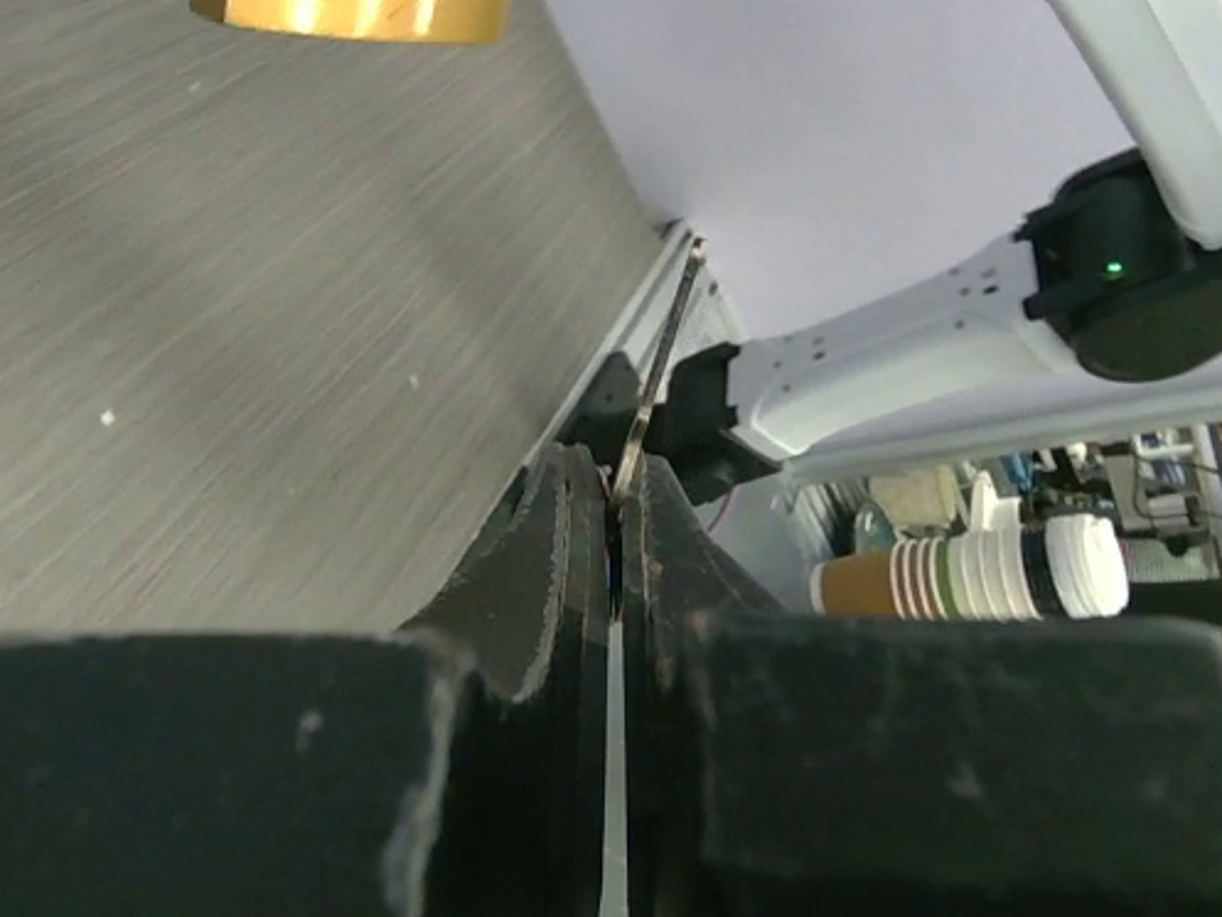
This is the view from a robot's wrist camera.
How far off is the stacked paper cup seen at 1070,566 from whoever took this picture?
84.1 centimetres
